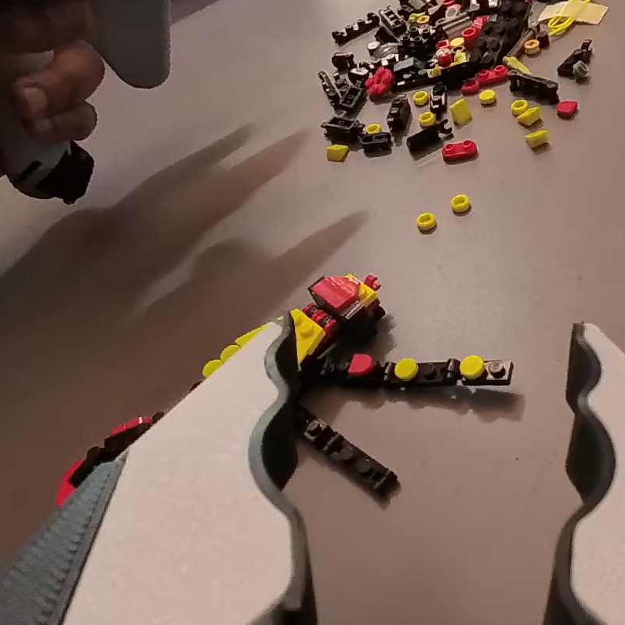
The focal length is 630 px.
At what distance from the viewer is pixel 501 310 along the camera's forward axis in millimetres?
223

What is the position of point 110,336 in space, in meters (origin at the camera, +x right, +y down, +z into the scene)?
(-0.084, 0.012, 0.298)

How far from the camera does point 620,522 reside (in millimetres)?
73

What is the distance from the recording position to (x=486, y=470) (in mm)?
185

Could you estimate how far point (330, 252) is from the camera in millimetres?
279

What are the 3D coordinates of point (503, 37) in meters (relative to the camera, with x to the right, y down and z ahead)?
(0.098, -0.136, 0.319)

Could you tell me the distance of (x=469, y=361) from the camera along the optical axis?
0.20 metres

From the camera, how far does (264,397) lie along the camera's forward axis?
0.350 feet

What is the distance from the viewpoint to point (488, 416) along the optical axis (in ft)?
0.64

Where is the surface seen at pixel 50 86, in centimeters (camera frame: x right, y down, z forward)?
(-10.5, -9.3, 30.6)

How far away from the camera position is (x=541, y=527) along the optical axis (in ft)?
0.55

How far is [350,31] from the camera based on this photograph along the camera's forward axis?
39.5cm
